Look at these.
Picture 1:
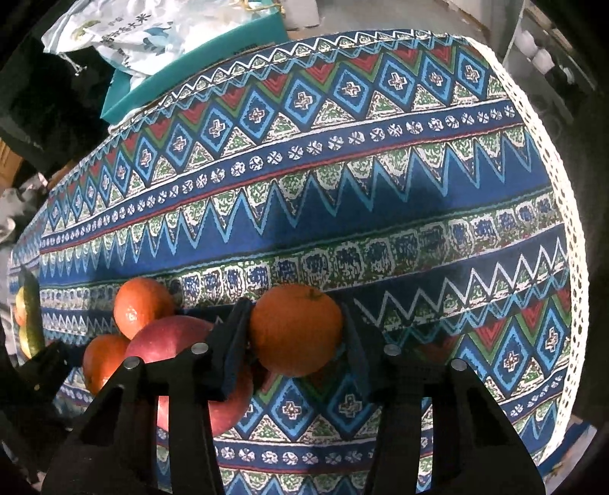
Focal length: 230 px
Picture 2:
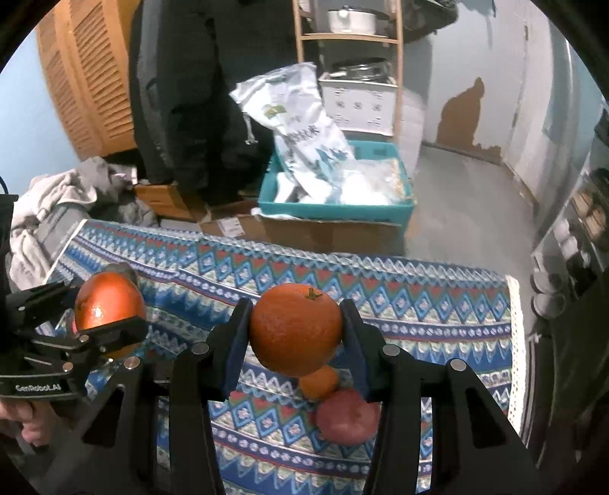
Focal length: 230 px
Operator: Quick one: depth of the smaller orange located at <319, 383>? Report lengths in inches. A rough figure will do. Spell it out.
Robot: Nine inches
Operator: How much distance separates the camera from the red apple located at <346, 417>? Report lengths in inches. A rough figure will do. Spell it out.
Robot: Eight inches
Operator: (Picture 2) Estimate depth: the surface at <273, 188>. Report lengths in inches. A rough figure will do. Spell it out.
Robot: Twenty-three inches
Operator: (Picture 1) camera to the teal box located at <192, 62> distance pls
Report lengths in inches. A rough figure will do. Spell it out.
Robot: Ten inches
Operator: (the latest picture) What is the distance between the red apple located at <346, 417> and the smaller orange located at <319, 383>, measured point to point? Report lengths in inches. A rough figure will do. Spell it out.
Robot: Two inches
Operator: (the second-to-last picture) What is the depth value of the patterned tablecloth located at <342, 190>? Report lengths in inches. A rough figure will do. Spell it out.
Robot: Five inches
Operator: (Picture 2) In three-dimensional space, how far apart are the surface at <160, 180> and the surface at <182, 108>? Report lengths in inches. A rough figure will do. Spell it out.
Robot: Twelve inches
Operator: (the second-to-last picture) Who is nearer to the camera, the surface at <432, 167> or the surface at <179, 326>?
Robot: The surface at <179, 326>
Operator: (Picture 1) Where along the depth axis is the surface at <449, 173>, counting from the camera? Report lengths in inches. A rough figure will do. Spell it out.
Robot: Five inches
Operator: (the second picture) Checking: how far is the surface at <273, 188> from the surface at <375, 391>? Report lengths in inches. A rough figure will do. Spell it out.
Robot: Twenty-three inches
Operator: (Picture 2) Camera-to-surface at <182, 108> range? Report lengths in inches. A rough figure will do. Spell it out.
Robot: Eighteen inches
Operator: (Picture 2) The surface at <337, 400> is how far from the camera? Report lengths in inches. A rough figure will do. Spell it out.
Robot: Eight inches
